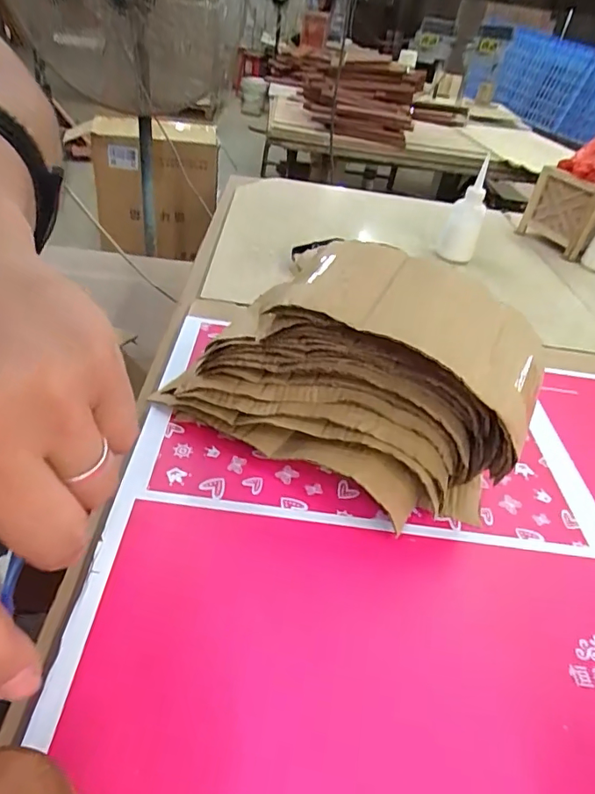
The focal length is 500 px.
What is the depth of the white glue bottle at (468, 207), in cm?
86.4
